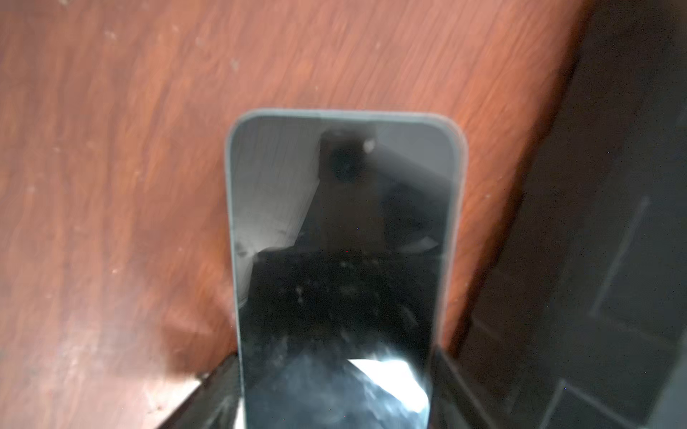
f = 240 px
Question: does the gripper's pointing line pass within 5 centimetres of the phone at 332,270
Answer: Yes.

Question: Where along the depth axis is the phone at 332,270, counting from the camera? Write numbers in words.
Answer: Nine centimetres.

